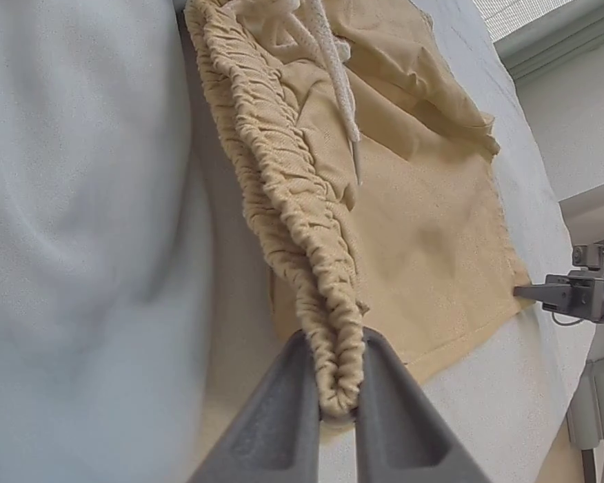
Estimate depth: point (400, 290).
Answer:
Around 22.5 cm.
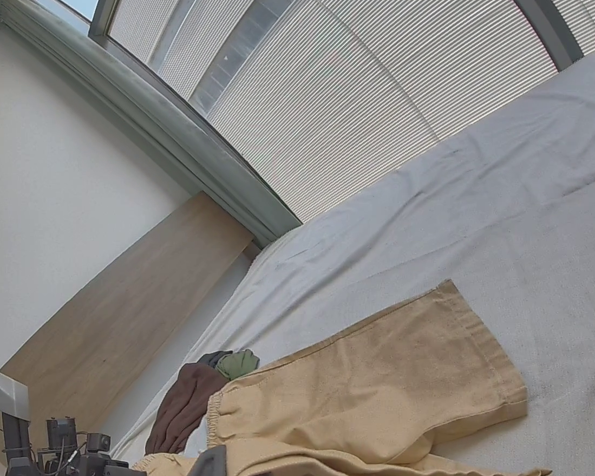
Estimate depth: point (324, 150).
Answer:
Around 129.4 cm.
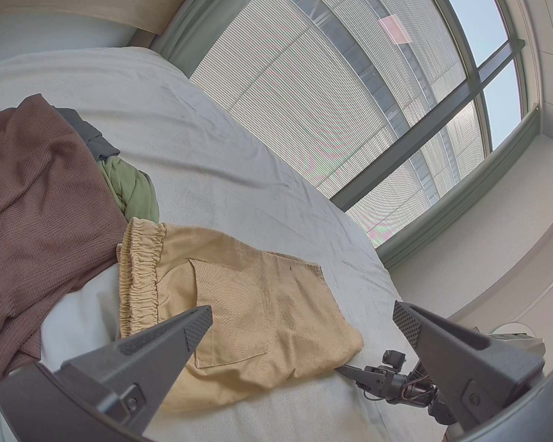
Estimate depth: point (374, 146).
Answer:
Around 124.9 cm.
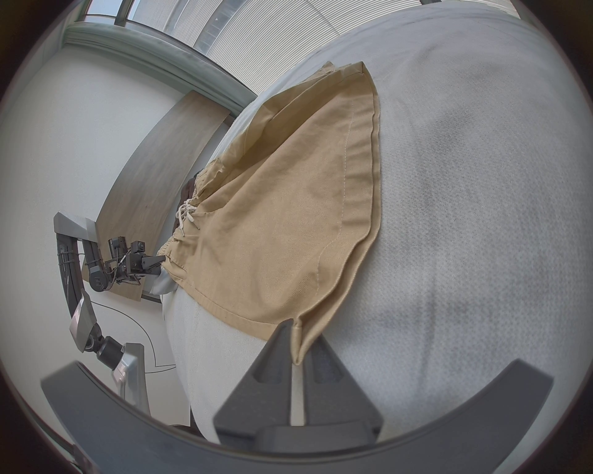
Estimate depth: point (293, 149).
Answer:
Around 13.1 cm.
